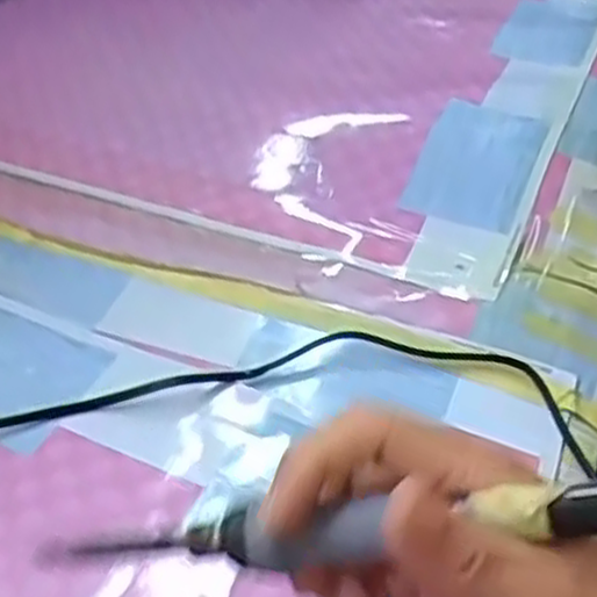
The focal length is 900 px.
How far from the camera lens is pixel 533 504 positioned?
0.761 feet

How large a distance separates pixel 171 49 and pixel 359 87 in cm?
15.5

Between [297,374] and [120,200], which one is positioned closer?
[297,374]

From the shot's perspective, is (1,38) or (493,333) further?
(1,38)

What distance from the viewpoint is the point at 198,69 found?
0.639 metres

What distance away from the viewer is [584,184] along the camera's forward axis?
53.3 cm

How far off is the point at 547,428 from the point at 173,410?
177 millimetres

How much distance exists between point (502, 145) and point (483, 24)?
0.154m

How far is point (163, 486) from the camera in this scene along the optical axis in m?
0.408

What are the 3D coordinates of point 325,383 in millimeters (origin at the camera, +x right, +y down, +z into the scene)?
(13, 42, 441)

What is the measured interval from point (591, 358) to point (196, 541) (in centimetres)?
27.0

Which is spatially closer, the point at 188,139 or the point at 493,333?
the point at 493,333

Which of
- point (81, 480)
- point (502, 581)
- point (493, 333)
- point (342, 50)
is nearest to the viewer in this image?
point (502, 581)

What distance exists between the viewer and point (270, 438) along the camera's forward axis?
419mm

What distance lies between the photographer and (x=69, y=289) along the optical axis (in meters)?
0.501

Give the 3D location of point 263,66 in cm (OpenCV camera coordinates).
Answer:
(-2.5, -16.5, 63.3)

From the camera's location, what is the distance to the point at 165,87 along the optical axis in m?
0.622

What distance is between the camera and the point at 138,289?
0.498 m

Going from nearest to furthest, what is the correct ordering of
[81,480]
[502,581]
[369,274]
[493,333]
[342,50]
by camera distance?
[502,581] → [81,480] → [493,333] → [369,274] → [342,50]

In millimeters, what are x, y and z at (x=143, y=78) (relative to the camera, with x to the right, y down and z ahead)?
(-110, -156, 630)

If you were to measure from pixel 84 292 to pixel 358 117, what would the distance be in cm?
20.6

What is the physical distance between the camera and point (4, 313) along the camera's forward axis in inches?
19.25

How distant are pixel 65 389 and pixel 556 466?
0.782 ft
